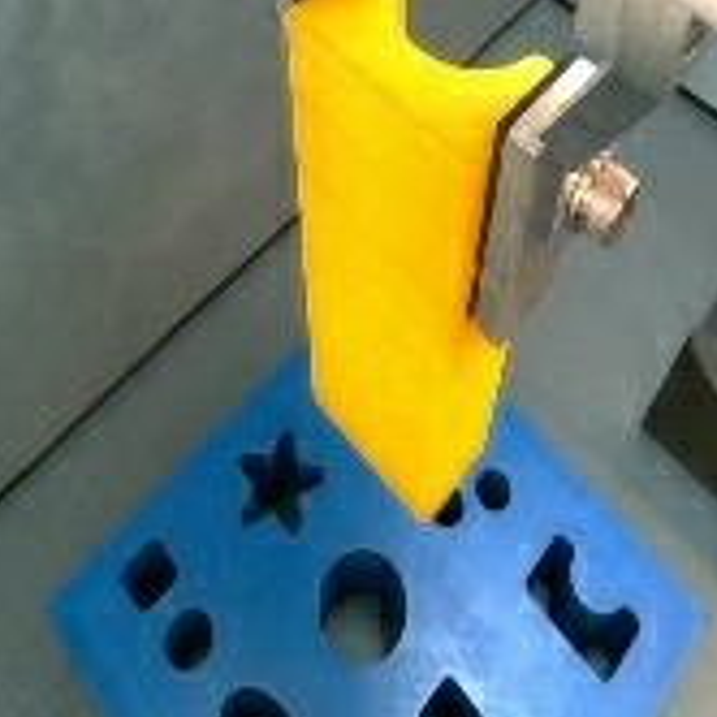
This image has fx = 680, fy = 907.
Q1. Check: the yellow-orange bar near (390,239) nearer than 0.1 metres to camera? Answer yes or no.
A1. no

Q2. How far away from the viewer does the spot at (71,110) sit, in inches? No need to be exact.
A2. 15

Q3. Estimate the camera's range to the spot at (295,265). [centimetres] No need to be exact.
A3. 49

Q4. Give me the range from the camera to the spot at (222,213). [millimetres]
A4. 468

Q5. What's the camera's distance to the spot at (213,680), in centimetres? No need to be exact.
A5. 32

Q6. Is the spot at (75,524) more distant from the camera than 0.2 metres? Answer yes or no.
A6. yes

